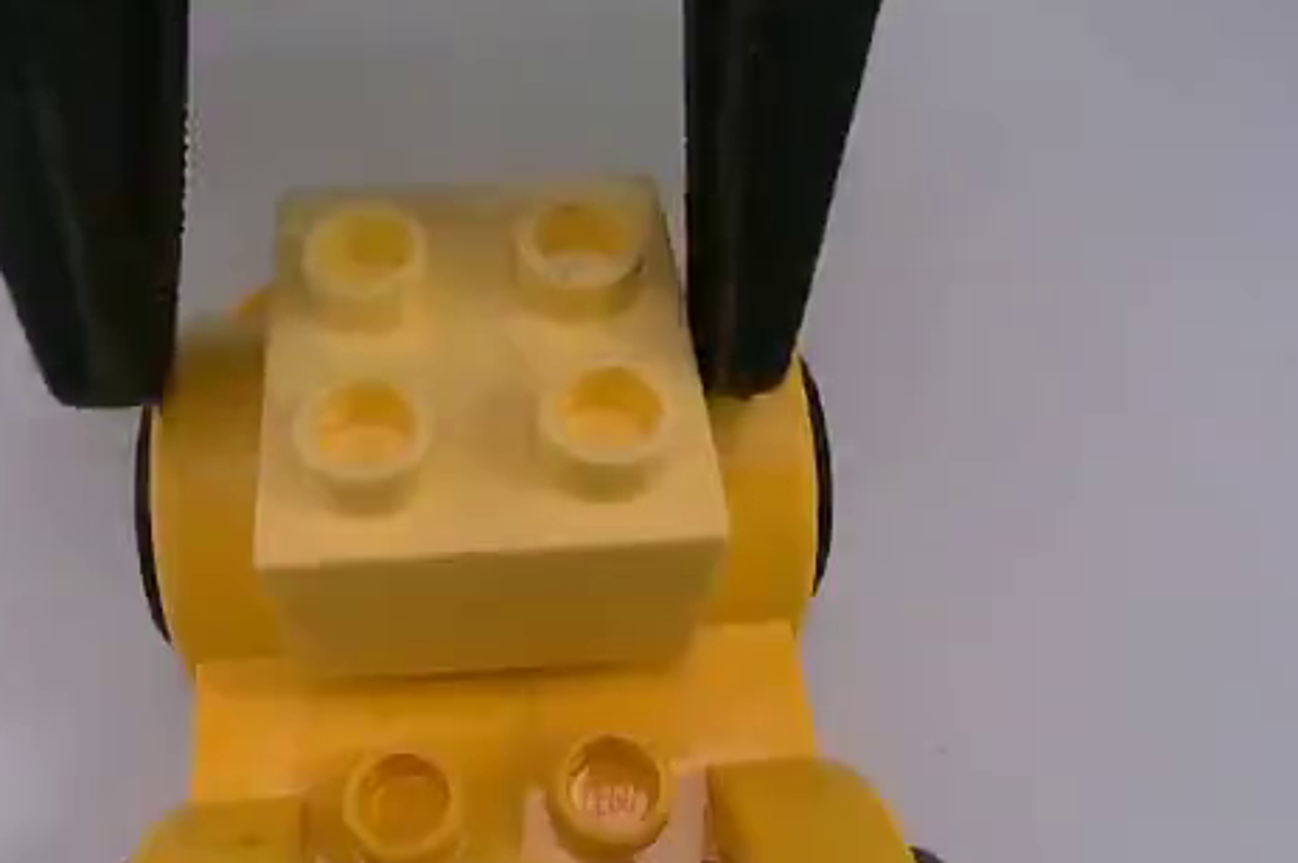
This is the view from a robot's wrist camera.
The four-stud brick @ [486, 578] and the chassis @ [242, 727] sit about three centimetres from each other.
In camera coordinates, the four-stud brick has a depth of eight centimetres.
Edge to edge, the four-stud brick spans three centimetres.
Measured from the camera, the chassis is nine centimetres away.
